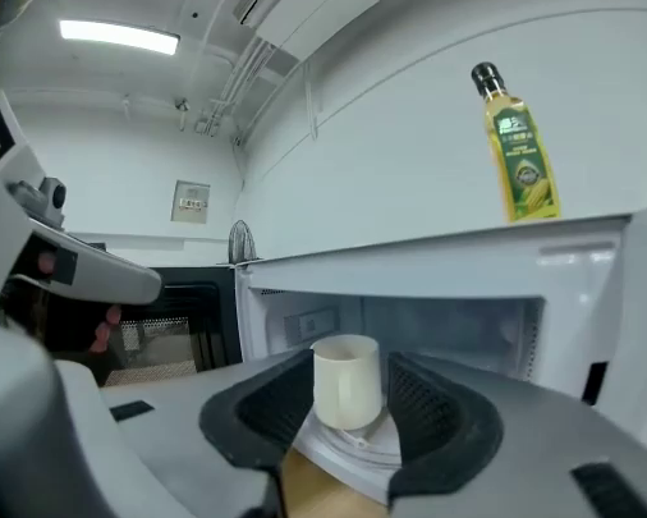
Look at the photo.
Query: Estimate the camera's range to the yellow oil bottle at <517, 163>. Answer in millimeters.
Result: 103
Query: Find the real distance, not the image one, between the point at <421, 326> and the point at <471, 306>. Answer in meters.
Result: 0.105
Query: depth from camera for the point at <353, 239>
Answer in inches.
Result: 41.2
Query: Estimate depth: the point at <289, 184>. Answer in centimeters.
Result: 160.0
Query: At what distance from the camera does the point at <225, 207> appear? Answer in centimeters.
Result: 240.2
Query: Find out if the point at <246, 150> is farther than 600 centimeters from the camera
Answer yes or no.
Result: No.
